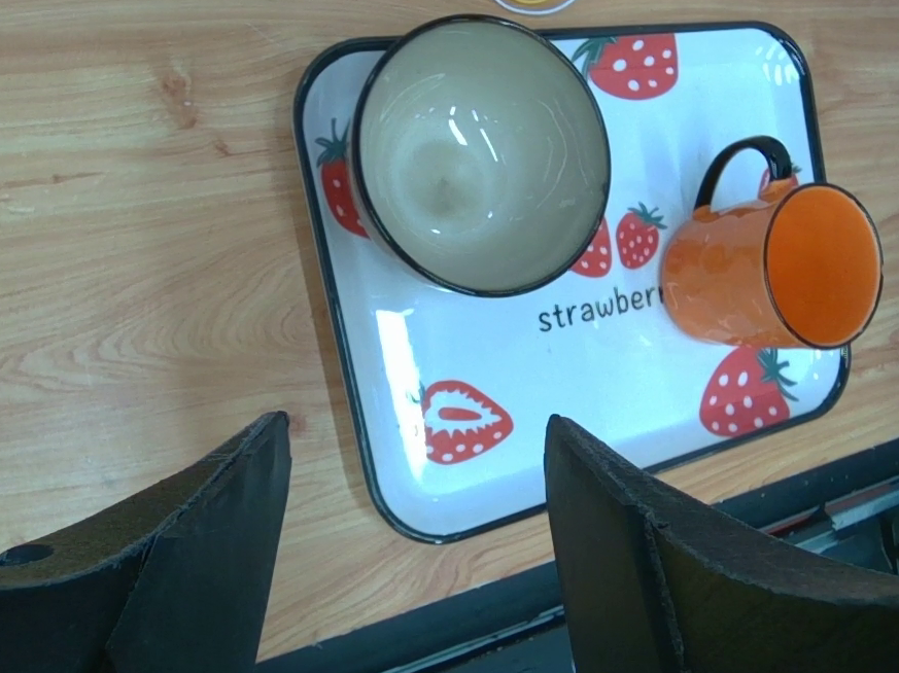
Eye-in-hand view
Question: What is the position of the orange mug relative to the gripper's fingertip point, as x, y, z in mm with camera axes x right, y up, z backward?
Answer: (226, 72, -234)

